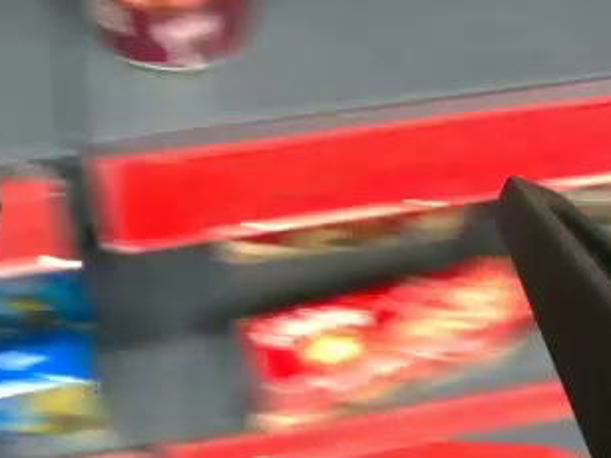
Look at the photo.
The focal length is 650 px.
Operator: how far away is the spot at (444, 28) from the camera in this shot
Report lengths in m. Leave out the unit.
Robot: 0.284
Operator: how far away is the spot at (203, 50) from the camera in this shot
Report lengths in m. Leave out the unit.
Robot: 0.252
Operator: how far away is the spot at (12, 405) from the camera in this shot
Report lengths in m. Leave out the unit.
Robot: 0.430
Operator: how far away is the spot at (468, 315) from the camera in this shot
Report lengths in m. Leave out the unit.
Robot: 0.519
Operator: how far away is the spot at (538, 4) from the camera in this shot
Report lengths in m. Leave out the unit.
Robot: 0.298
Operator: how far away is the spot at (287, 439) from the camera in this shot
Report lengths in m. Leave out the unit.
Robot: 0.557
